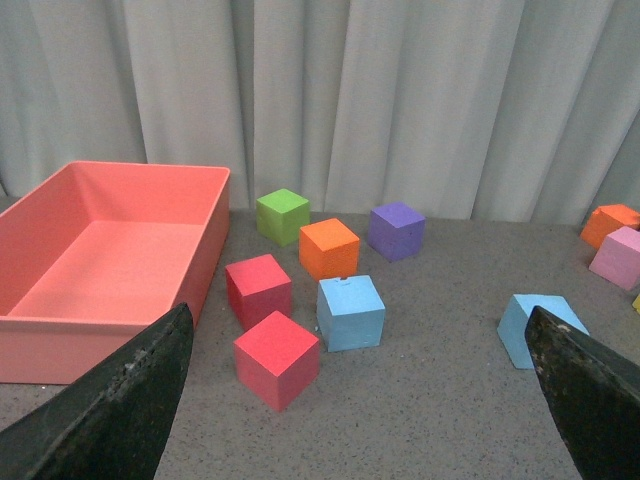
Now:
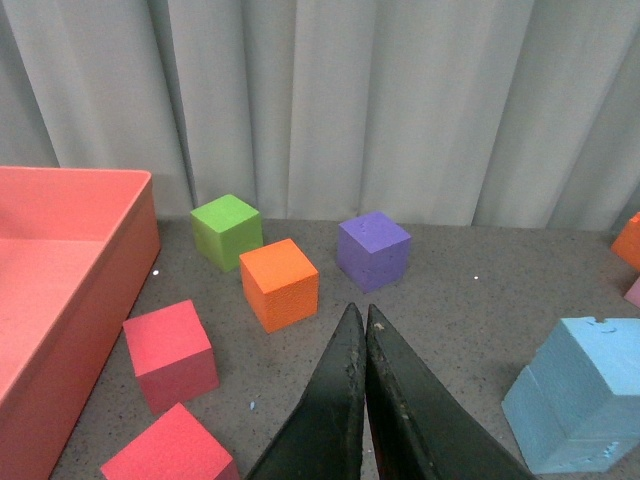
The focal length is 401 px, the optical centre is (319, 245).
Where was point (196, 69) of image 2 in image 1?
[267, 92]
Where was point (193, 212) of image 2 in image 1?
[259, 200]
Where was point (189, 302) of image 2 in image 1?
[270, 255]
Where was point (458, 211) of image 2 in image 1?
[459, 207]
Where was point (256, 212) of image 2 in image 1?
[306, 200]
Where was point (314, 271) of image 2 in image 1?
[356, 238]
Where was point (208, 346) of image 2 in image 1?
[289, 280]
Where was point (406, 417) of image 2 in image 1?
on the gripper
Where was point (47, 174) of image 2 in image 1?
[149, 169]
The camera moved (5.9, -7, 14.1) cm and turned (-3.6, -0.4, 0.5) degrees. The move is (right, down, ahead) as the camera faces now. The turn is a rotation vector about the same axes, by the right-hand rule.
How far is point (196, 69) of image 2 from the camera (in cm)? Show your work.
In image 1: (267, 92)
Lens distortion: small
Without the rotation = (267, 92) rotated by (3.6, 0.4, -0.5) degrees = (267, 63)
Parallax in x = 267 - 196 = 71 px
Pixels from centre = 267 - 319 = -52 px
Depth = (focal length × move right - pixels from centre × move ahead) / parallax = (401 × 5.9 - (-52) × 14.1) / 71 = (2365.9 - (-733.2)) / 71 = 3099.1 / 71 = 43.6 cm
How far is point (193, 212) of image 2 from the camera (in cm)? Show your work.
In image 1: (259, 200)
Lens distortion: small
Without the rotation = (259, 200) rotated by (3.6, 0.4, -0.5) degrees = (261, 175)
Parallax in x = 261 - 193 = 68 px
Pixels from centre = 261 - 319 = -58 px
Depth = (focal length × move right - pixels from centre × move ahead) / parallax = (401 × 5.9 - (-58) × 14.1) / 68 = (2365.9 - (-817.8)) / 68 = 3183.7 / 68 = 46.8 cm
